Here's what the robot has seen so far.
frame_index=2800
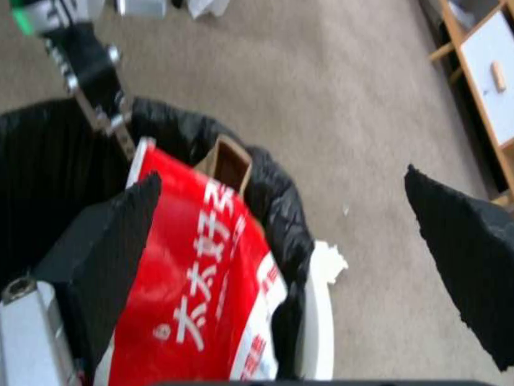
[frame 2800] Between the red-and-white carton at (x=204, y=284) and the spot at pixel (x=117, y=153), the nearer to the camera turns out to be the red-and-white carton at (x=204, y=284).
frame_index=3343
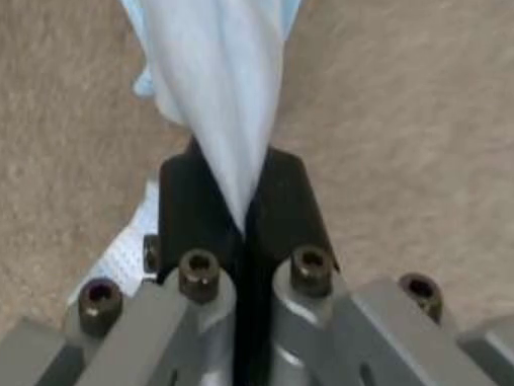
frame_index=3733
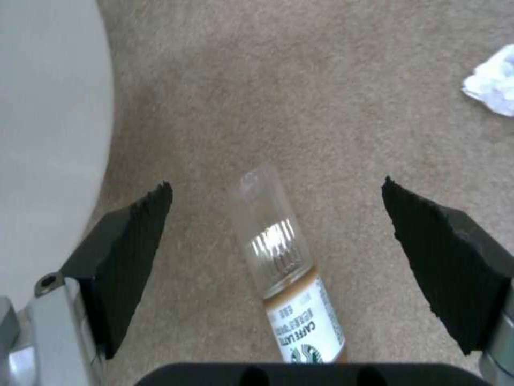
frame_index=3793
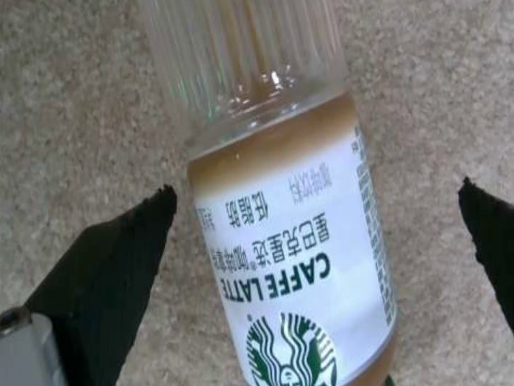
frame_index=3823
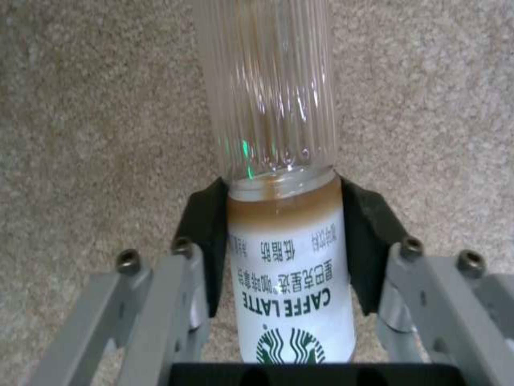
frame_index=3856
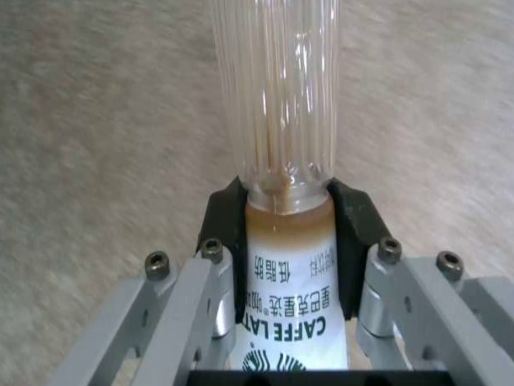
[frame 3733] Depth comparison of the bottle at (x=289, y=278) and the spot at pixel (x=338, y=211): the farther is the spot at pixel (x=338, y=211).
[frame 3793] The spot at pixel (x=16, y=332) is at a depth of 6.9 cm.
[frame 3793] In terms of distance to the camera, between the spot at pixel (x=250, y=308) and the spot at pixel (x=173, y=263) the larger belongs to the spot at pixel (x=173, y=263).
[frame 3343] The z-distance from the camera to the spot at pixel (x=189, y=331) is 8.3 cm.
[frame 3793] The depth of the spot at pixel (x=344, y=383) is 8.7 cm.
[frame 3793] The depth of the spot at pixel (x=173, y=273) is 13.9 cm.
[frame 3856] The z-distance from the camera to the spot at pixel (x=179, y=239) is 16.9 cm.
